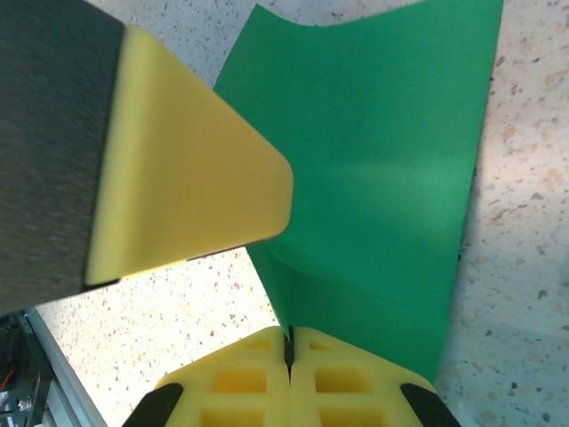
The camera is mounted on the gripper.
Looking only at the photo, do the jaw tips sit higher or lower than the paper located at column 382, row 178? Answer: lower
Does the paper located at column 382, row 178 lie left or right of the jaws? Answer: right
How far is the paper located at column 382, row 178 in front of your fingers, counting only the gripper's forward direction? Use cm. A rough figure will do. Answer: about 5 cm
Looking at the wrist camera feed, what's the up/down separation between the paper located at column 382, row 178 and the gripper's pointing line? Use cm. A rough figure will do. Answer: up 3 cm
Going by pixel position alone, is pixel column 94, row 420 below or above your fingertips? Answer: below
